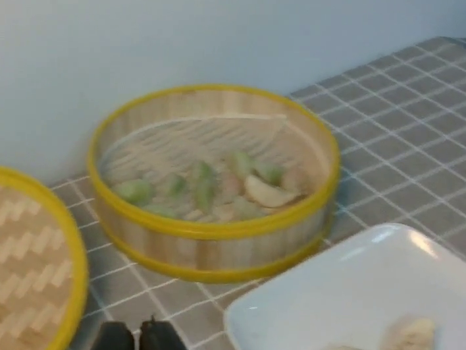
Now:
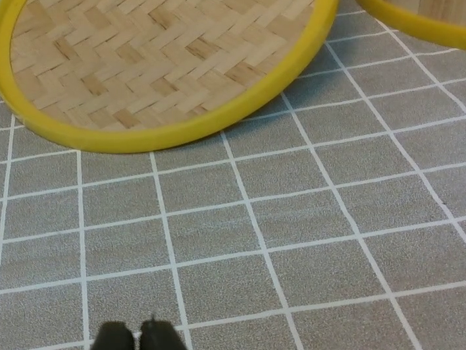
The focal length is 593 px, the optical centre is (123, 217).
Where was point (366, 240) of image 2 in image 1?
out of view
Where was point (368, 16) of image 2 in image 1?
[114, 250]
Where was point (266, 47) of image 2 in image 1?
[44, 312]
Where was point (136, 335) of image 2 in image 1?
on the gripper
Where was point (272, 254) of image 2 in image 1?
out of view
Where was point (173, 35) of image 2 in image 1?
out of view
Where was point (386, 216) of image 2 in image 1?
out of view
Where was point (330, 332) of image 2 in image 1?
out of view
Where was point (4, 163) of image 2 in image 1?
out of view
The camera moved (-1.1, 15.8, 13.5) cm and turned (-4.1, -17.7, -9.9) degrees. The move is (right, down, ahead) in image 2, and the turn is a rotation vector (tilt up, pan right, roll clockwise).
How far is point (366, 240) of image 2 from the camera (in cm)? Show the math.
Match in image 1: out of view, so can't triangulate
Depth by eye ≈ 29.9 cm
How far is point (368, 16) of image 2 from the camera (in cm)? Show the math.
Match in image 1: (114, 250)
Lens distortion: small
Without the rotation = (114, 250) rotated by (4.1, 17.7, 9.9) degrees = (299, 222)
Shift in y = 222 - 16 = 206 px
Pixels from centre = 222 - 217 = 5 px
Depth = (focal length · move down - pixels from centre · move ahead) / shift = (593 · 15.8 - 5 · 13.5) / 206 = (9369.4 - 67.5) / 206 = 9301.9 / 206 = 45.2 cm
